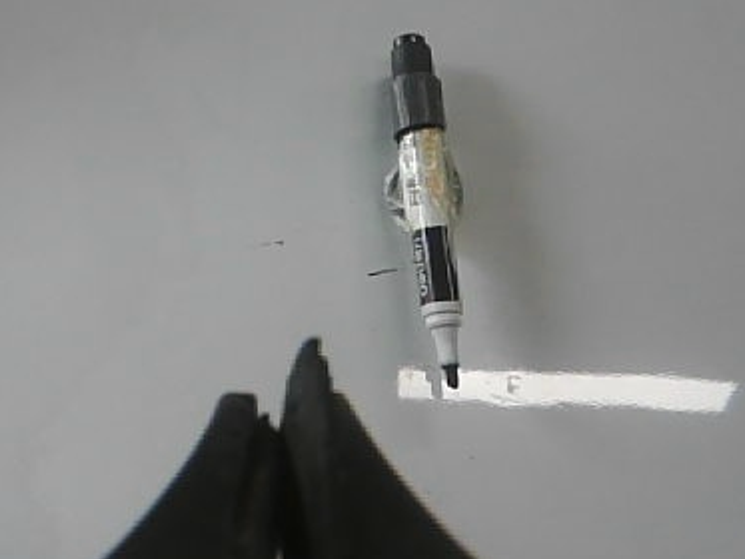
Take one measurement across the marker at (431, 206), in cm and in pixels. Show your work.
Actual span ≈ 13.6 cm
Edges: (409, 34), (454, 386)
Apparent span = √((454 − 409)² + (386 − 34)²) = 355 px
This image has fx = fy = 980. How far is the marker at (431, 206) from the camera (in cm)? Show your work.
Depth = focal length × actual span ÷ apparent span = 980 × 13.6 ÷ 355 = 37.5 cm
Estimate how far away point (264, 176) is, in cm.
39.4
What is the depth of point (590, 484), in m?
0.367
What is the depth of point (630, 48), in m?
0.403
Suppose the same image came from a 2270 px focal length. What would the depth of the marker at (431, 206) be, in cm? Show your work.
Depth = focal length × actual span ÷ apparent span = 2270 × 13.6 ÷ 355 = 87.0 cm
